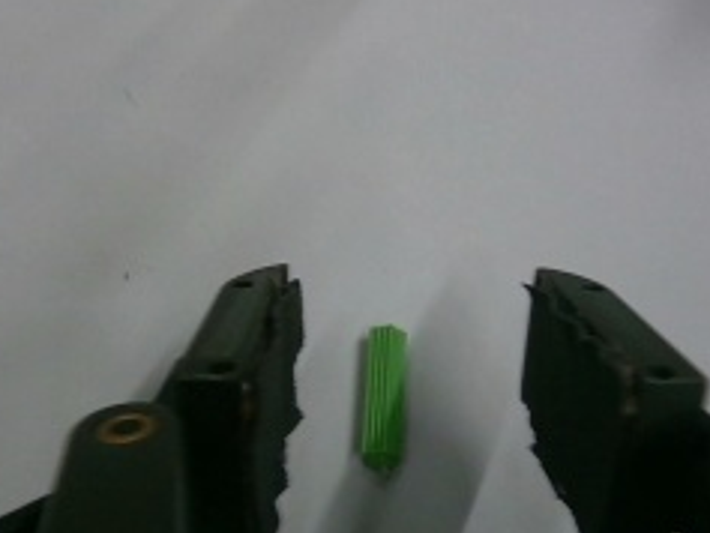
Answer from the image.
(1) The small green peg at <384, 396> length, in meters? Number only.
Solution: 0.027
(2) What's the depth of the small green peg at <384, 396> in this frame, in meters? Number only.
Solution: 0.115
